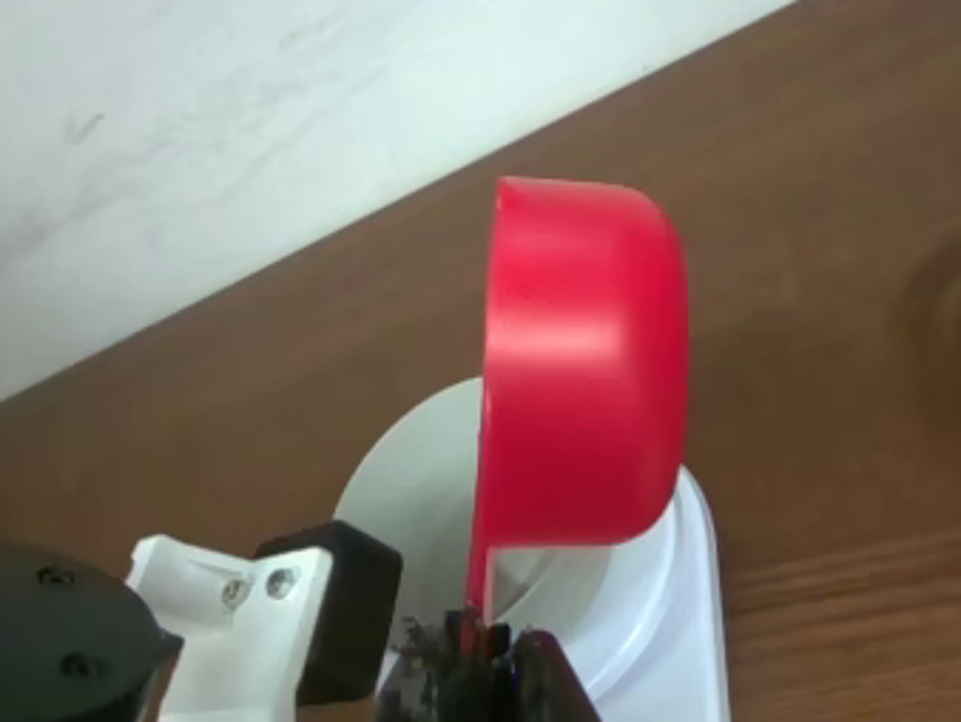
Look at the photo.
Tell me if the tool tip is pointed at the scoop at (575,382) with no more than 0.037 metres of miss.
yep
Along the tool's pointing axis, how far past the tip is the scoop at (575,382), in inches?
1.0
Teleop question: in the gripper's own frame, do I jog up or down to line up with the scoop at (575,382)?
up
